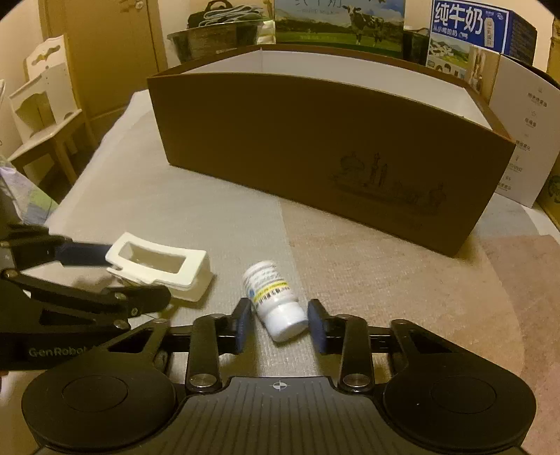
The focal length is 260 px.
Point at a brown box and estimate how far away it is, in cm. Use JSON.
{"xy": [393, 146], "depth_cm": 16.0}
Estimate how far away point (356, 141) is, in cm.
17.2
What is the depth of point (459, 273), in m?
0.185
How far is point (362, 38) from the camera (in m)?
0.395
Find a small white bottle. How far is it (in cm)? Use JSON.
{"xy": [277, 307], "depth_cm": 13.7}
